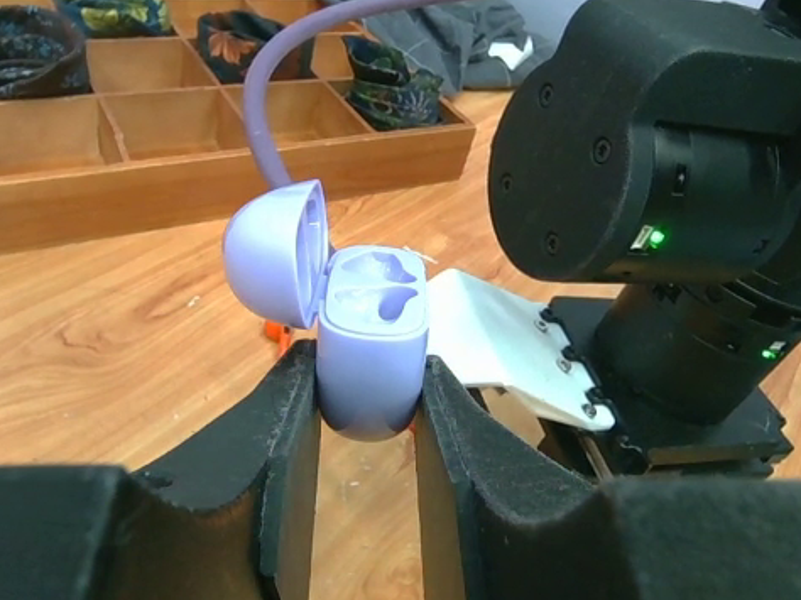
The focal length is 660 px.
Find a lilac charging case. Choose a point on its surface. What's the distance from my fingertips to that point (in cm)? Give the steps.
Where the fingertips would meet: pixel (368, 363), depth ~ 14.9 cm
Lilac charging case: pixel (364, 293), depth ~ 12.1 cm
Forward = object depth - fingertip depth = 12.1 - 14.9 = -2.8 cm
Right of the fingertips ~ -0.1 cm
Down from the fingertips ~ -1.6 cm
Straight-line distance = sqrt(forward**2 + right**2 + down**2) = sqrt((-2.8)**2 + (-0.1)**2 + (-1.6)**2) = 3.2 cm
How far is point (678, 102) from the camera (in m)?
0.140
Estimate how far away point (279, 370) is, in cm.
12.7
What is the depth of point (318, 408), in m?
0.127
